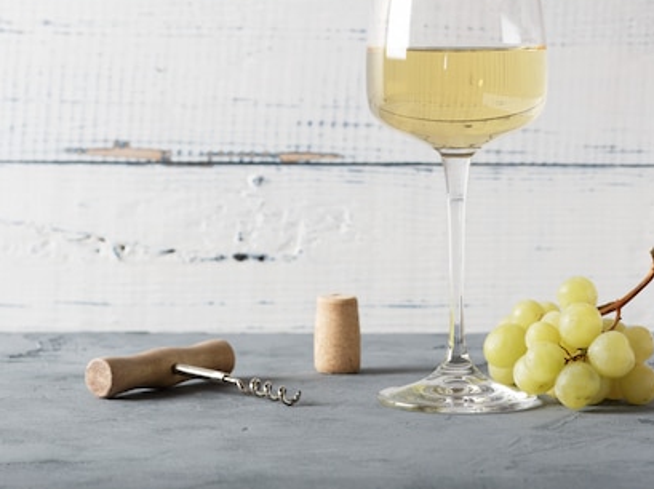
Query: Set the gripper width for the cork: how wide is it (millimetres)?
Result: 23 mm
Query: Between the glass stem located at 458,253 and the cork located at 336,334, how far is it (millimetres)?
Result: 103 mm
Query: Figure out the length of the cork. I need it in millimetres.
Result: 39 mm
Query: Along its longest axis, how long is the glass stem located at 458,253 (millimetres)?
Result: 99 mm
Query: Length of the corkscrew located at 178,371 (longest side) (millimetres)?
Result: 102 mm
